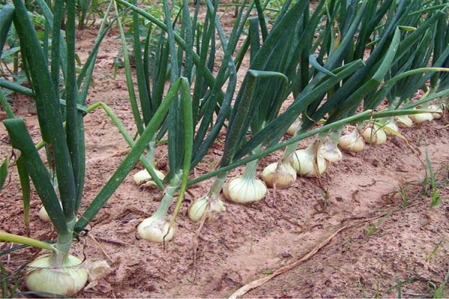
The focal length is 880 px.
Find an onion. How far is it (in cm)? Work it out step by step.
Pixel: (56, 275)
Edges: (25, 274), (87, 276)
Size in the image = sqrt((87 - 25)^2 + (276 - 274)^2) = 62 px
True size ≈ 8.5 cm
Depth = focal length * true size / size in the image = 880 * 8.5 / 62 = 120.6 cm
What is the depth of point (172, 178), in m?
1.362
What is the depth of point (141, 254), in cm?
137.3
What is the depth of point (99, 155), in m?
1.707
